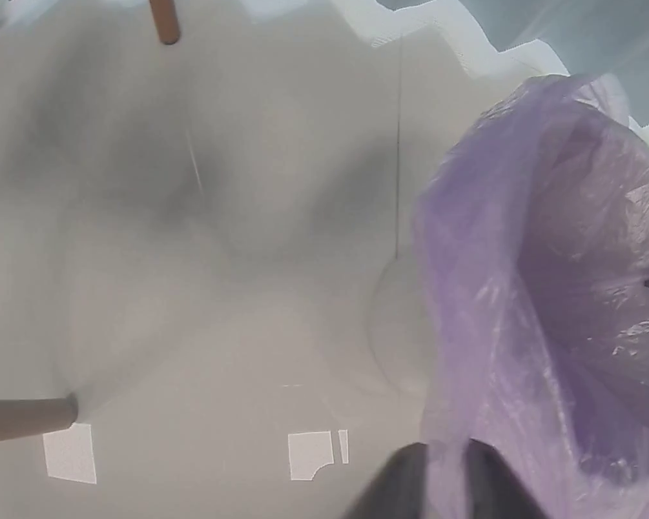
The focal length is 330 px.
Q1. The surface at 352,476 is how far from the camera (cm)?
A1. The camera is 29.5 cm from the surface at 352,476.

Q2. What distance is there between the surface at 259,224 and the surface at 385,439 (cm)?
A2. Looks like 25.0 cm.

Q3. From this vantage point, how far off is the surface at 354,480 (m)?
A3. Depth: 0.293 m.

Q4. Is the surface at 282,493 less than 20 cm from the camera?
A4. No.

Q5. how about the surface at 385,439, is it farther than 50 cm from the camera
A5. No.

